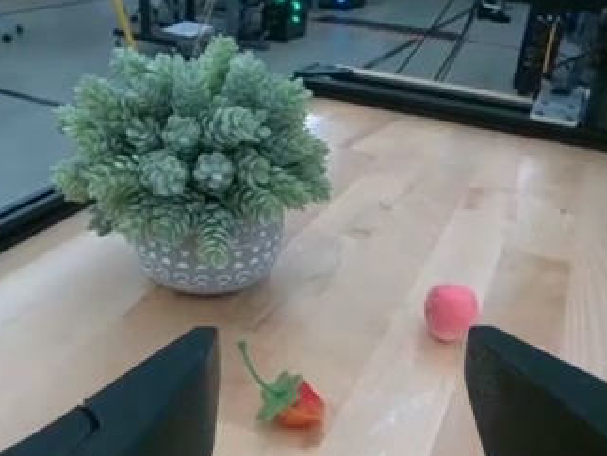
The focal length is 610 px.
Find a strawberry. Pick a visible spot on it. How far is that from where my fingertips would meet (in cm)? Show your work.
Where the fingertips would meet: pixel (349, 359), depth ≈ 11.0 cm
Strawberry: pixel (295, 407), depth ≈ 27.7 cm
Forward = object depth − fingertip depth = 27.7 − 11.0 = 16.7 cm
Right of the fingertips ≈ -0.9 cm
Down from the fingertips ≈ 5.2 cm
Straight-line distance = √(forward² + right² + down²) = √(16.7² + (-0.9)² + 5.2²) = 17.5 cm
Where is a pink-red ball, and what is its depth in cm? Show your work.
Location: (449, 309)
Edges: (451, 285), (451, 340)
Size in pixels = 340 − 285 = 55 px
Actual size ≈ 3.0 cm
Depth = focal length × actual size / size in pixels = 610 × 3.0 / 55 = 33.3 cm
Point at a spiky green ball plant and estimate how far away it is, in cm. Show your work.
Location: (198, 159)
Edges: (54, 171), (320, 141)
Size in pixels = √((320 − 54)² + (171 − 141)²) = 268 px
Actual size ≈ 14.5 cm
Depth = focal length × actual size / size in pixels = 610 × 14.5 / 268 = 33.0 cm
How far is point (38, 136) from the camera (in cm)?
269.8
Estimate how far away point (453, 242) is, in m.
0.45
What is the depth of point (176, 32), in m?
3.59
